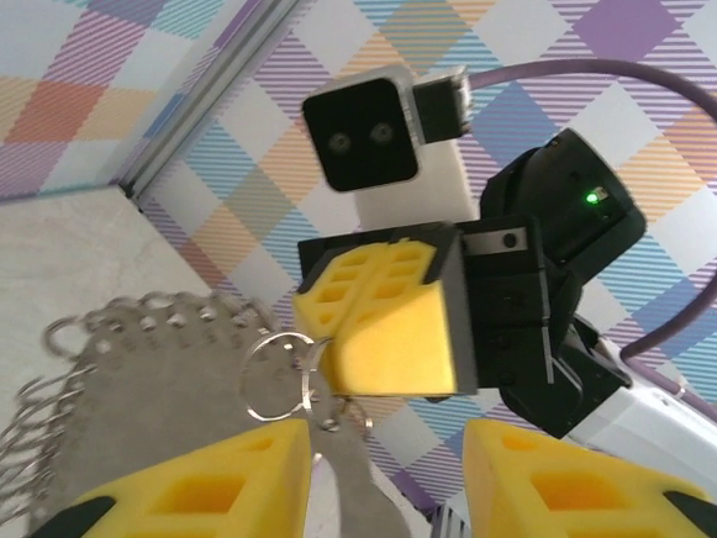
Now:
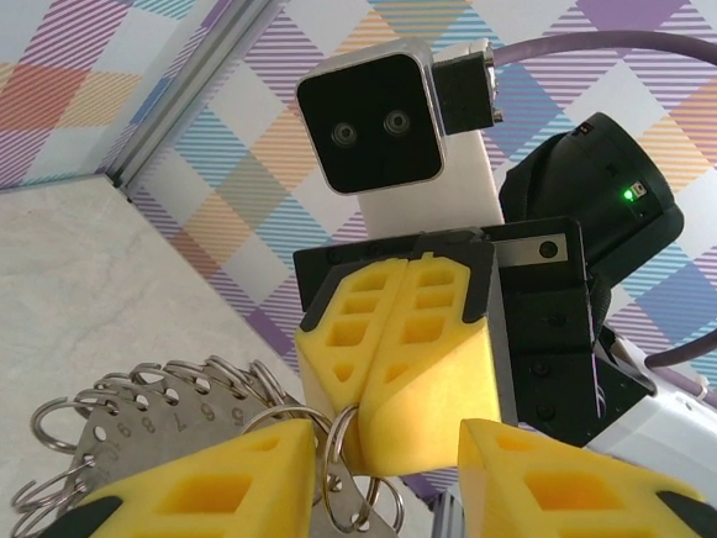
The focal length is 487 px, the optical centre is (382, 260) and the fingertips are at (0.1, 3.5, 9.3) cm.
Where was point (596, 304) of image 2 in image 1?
[567, 295]
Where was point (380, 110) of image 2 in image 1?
[369, 123]
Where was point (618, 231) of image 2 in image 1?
[587, 232]
